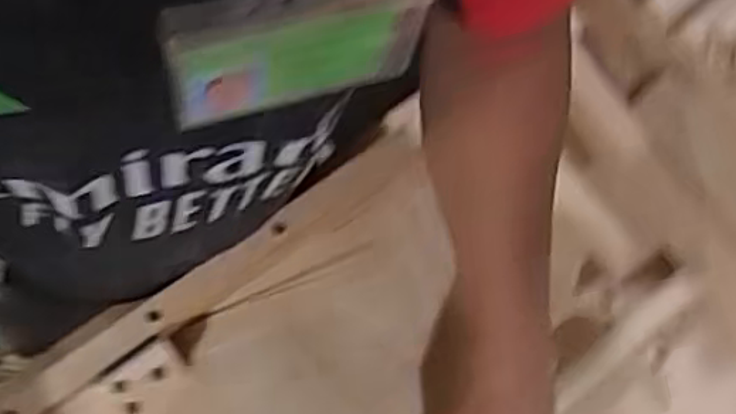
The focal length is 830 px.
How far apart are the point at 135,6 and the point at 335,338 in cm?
38.6

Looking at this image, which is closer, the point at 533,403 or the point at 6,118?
the point at 6,118

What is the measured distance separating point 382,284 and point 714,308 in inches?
9.44

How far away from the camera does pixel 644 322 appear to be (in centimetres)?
61.8

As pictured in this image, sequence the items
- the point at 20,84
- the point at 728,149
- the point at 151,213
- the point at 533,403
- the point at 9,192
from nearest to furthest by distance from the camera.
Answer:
the point at 20,84 → the point at 9,192 → the point at 151,213 → the point at 533,403 → the point at 728,149

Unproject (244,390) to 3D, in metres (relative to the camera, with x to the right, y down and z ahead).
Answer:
(-0.089, 0.132, 0.589)

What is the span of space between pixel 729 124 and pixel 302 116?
0.318m

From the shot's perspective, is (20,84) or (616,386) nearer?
(20,84)

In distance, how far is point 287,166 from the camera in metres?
0.452

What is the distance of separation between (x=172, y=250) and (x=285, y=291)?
0.140 m

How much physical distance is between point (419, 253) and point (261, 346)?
135 millimetres

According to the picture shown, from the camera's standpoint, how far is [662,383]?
622mm

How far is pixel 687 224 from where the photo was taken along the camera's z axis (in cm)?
63.9

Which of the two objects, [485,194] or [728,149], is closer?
[485,194]

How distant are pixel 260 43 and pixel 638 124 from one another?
0.408m

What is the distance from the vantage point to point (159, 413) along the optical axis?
57.1 centimetres

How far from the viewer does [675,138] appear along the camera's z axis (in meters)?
0.619

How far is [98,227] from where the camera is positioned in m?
0.432

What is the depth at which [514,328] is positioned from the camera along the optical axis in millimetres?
494

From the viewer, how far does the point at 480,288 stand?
1.661ft

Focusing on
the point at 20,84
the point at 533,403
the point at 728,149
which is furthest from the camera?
the point at 728,149

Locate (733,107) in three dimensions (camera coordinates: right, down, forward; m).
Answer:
(0.229, -0.063, 0.571)

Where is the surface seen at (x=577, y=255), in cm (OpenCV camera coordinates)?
(15.4, 3.7, 65.2)
